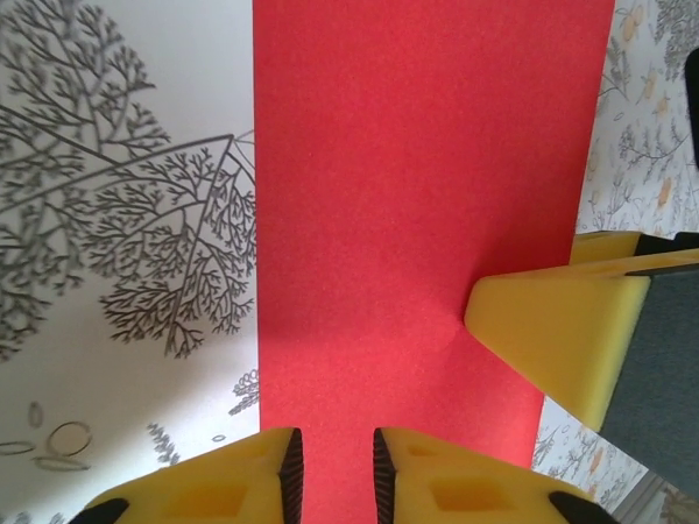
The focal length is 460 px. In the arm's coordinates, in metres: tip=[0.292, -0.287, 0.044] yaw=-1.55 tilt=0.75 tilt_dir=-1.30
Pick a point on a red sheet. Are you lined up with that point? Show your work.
Red sheet: pixel (423, 125)
Where the gripper would land if lowered straight down: (260, 392)
Gap right in the image ≈ 0.054 m
Gap up in the image ≈ 0.065 m
Image right, in the arm's axes = (cos(yaw), sin(yaw)) = (cos(-1.55), sin(-1.55)) = (0.021, -1.000)
Image up, in the arm's axes = (-sin(yaw), cos(yaw)) = (1.000, 0.021)
Move = gap right × image right + gap up × image up = 0.054 × (0.021, -1.000) + 0.065 × (1.000, 0.021) = (0.066, -0.053) m
Goal = tip + move = (0.292, -0.287) + (0.066, -0.053) = (0.358, -0.340) m
Distance to move = √(0.066² + (-0.053)²) = 0.085 m
Lined up (within 0.02 m)? 0.085 ≥ 0.02, so no
